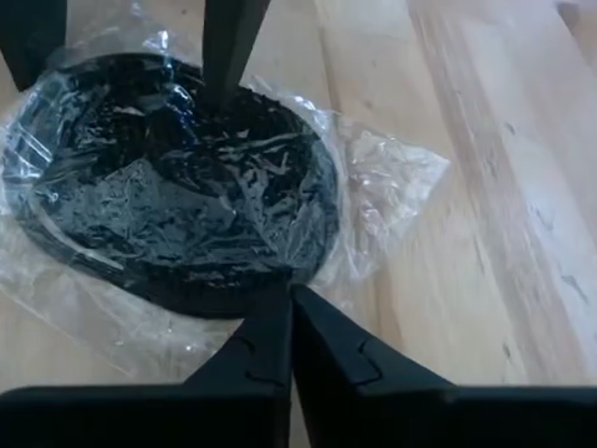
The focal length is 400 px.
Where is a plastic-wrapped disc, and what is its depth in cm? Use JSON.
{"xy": [172, 192], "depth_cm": 10.8}
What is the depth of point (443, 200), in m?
0.124
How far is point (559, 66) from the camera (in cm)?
16.9
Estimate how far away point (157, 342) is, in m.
0.094
